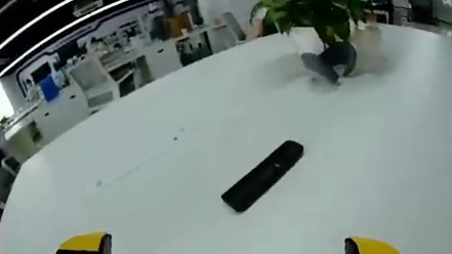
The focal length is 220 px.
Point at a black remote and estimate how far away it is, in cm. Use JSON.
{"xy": [259, 179], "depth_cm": 30.8}
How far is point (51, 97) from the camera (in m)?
2.124
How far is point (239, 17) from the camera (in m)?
2.662
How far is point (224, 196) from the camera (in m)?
0.296
